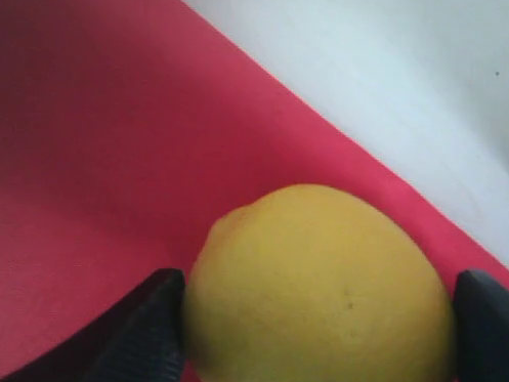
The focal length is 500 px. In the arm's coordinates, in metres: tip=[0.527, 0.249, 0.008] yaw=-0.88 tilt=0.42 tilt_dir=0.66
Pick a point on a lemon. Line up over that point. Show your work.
Lemon: pixel (317, 319)
Where the gripper would land: (323, 307)
Gap right in the image: about -0.002 m
Gap up in the image: about 0.003 m
Image right, in the arm's axes = (cos(yaw), sin(yaw)) = (cos(-0.88), sin(-0.88)) = (0.637, -0.771)
Image up, in the arm's axes = (-sin(yaw), cos(yaw)) = (0.771, 0.637)
Move = gap right * image right + gap up * image up = -0.002 * (0.637, -0.771) + 0.003 * (0.771, 0.637) = (0.001, 0.003) m
Goal = tip + move = (0.527, 0.249) + (0.001, 0.003) = (0.528, 0.252) m
Length of the move = sqrt(0.001^2 + 0.003^2) = 0.003 m
Lined up to begin with (within 0.02 m)? 0.003 < 0.02, so yes
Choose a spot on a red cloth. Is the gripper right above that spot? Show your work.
Red cloth: pixel (138, 127)
Where the gripper would land: (323, 307)
Gap right in the image: about -0.053 m
Gap up in the image: about 0.045 m
Image right, in the arm's axes = (cos(yaw), sin(yaw)) = (cos(-0.88), sin(-0.88)) = (0.637, -0.771)
Image up, in the arm's axes = (-sin(yaw), cos(yaw)) = (0.771, 0.637)
Move = gap right * image right + gap up * image up = -0.053 * (0.637, -0.771) + 0.045 * (0.771, 0.637) = (0.001, 0.070) m
Goal = tip + move = (0.527, 0.249) + (0.001, 0.070) = (0.528, 0.319) m
Length of the move = sqrt(0.001^2 + 0.070^2) = 0.070 m
Lined up (within 0.02 m)? 0.070 >= 0.02, so no
